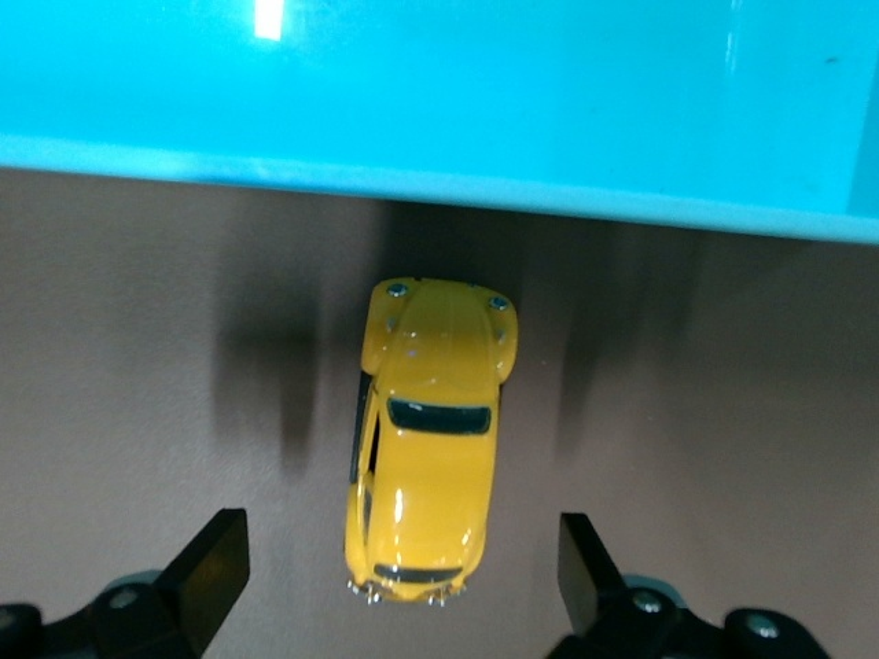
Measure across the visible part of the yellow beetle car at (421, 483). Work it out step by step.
Physical span ≈ 9.6 cm
Opposite edges: (406, 602), (448, 281)
Apparent span = sqrt((448 - 406)^2 + (602 - 281)^2) = 324 px
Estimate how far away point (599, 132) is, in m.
0.18
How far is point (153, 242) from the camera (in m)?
0.17
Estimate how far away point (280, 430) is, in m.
0.18
